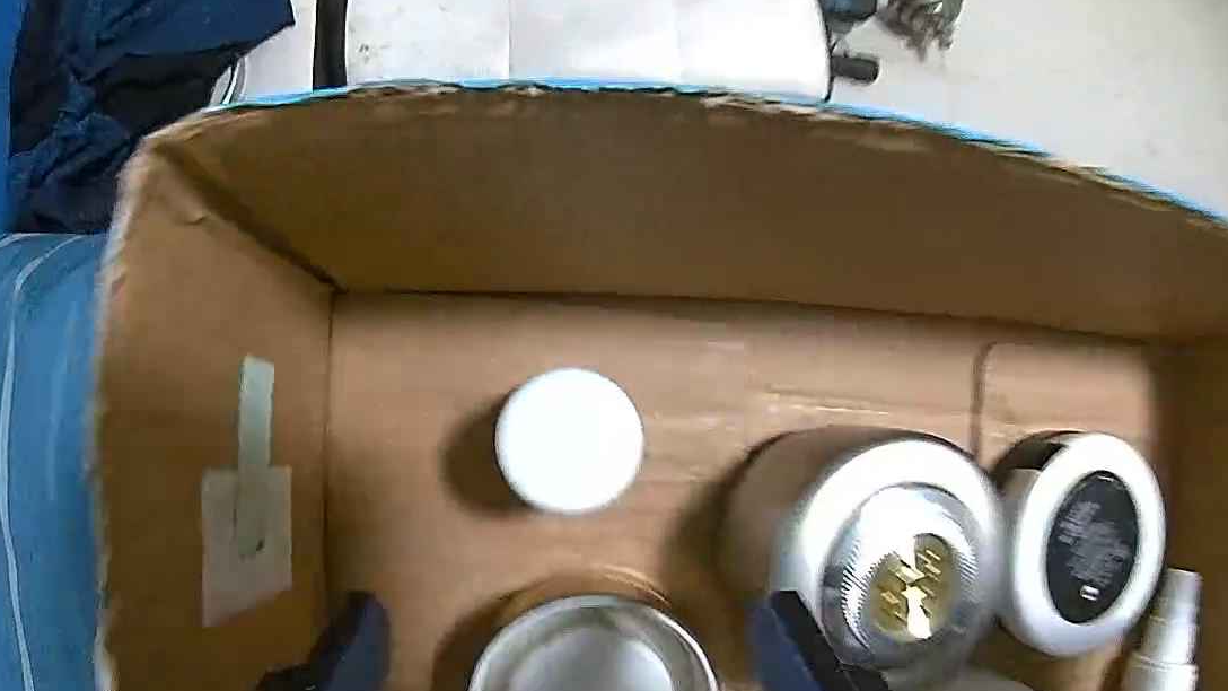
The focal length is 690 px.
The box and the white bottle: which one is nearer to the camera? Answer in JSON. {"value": "box"}
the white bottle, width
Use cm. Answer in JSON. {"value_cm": 3.1}
